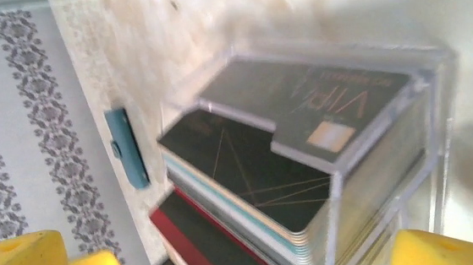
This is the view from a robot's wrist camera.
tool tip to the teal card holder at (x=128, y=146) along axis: 0.281 meters.
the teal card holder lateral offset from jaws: Left: 0.119 meters.
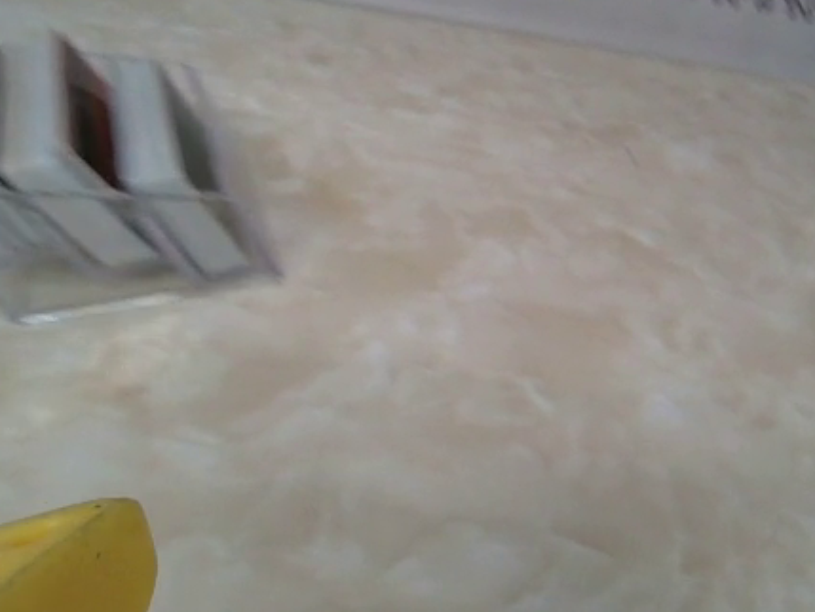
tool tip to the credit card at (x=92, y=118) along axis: 0.208 meters.
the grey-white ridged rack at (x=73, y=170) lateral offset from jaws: Left: 0.148 meters.
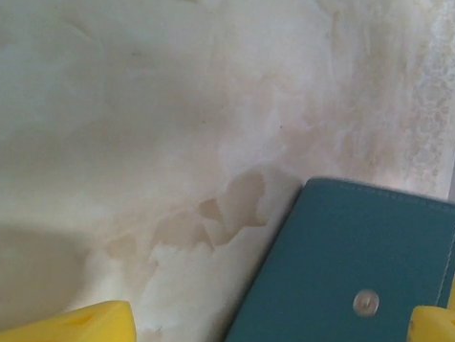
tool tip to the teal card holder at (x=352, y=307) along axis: 0.037 meters.
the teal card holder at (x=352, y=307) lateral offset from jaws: Right: 0.030 meters.
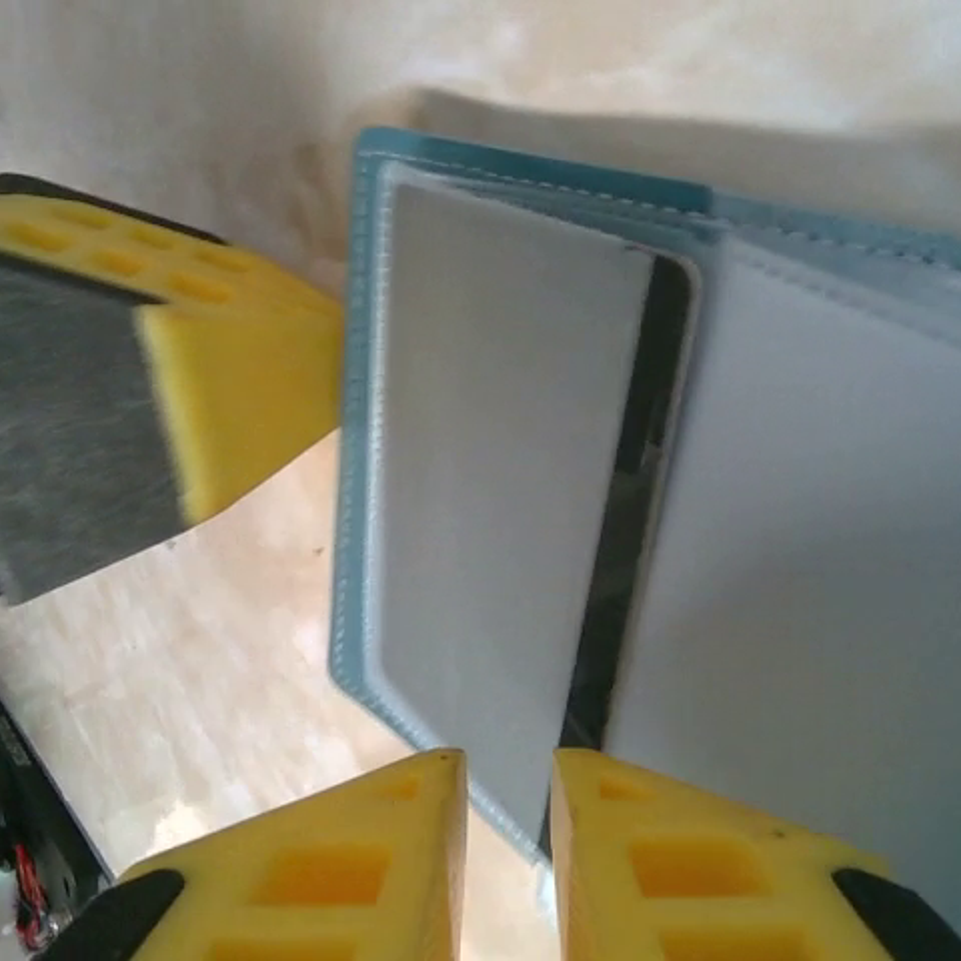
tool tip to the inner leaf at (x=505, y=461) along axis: 0.041 meters.
